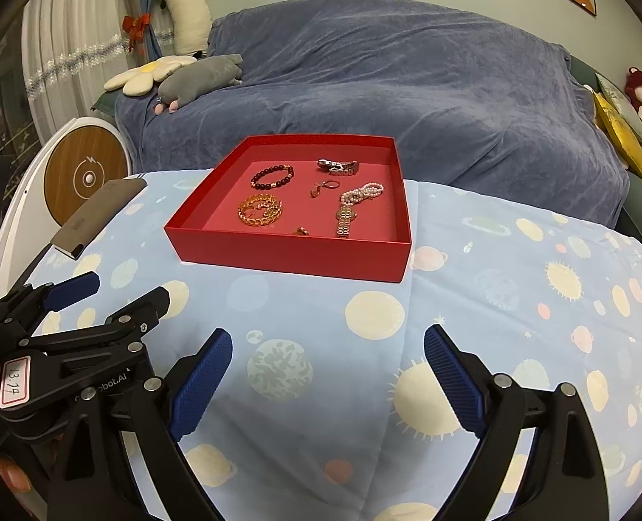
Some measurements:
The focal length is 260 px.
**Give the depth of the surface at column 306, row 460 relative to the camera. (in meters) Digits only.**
0.138

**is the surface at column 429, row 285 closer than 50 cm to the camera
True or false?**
True

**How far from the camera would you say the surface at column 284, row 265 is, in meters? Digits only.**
0.243

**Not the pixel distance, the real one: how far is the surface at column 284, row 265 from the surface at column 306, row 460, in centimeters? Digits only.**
16.9

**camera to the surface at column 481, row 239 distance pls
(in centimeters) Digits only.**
26.4

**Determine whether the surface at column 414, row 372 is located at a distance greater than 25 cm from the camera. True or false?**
False

